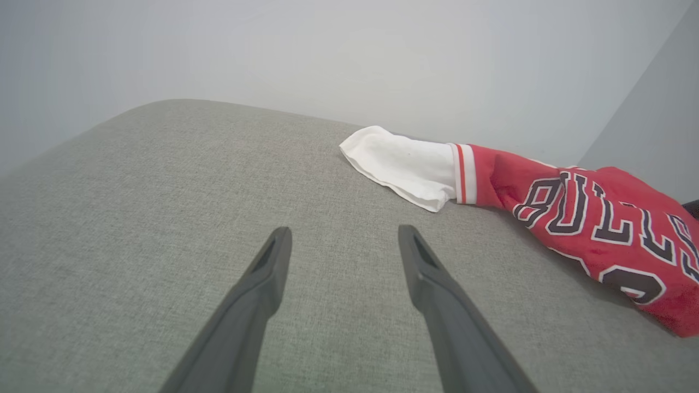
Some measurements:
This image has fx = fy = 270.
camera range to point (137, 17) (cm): 52.8
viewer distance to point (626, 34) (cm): 48.7
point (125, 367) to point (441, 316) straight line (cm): 17.8
